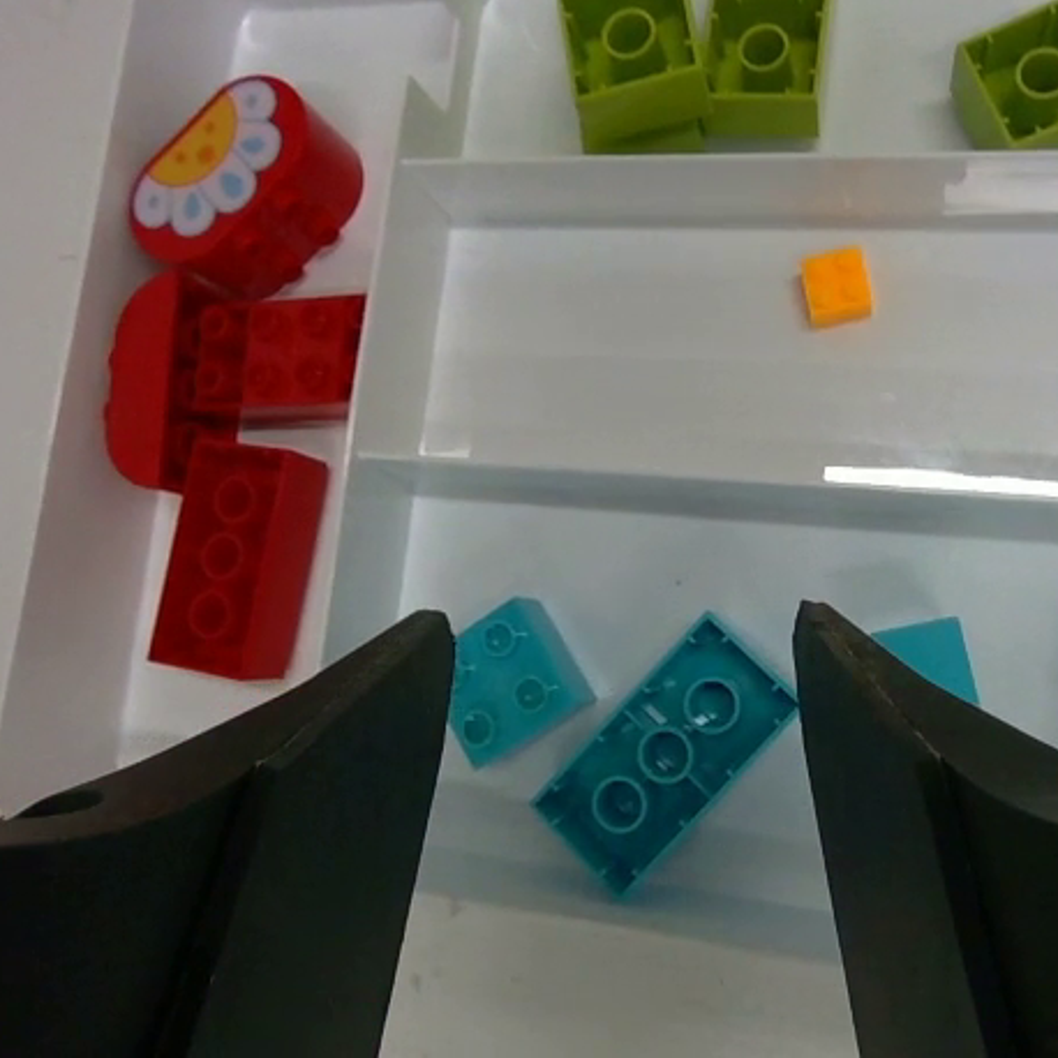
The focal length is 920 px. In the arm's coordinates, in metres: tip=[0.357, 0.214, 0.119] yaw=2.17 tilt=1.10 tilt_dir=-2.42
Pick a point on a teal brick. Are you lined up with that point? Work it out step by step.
Teal brick: at (671, 754)
Where the gripper would land if lowered straight down: (699, 652)
Offset right in the picture ≈ -0.007 m
Offset up in the picture ≈ -0.023 m
Picture right, in the arm's axes = (cos(yaw), sin(yaw)) = (cos(2.17), sin(2.17)) = (-0.564, 0.826)
Picture up, in the arm's axes = (-sin(yaw), cos(yaw)) = (-0.826, -0.564)
Move = offset right * picture right + offset up * picture up = -0.007 * (-0.564, 0.826) + (-0.023) * (-0.826, -0.564) = (0.023, 0.007) m
Target = tip + move = (0.357, 0.214) + (0.023, 0.007) = (0.380, 0.221) m
Length of the move = sqrt(0.023^2 + 0.007^2) = 0.024 m
Lined up (within 0.02 m)? 0.024 >= 0.02, so no
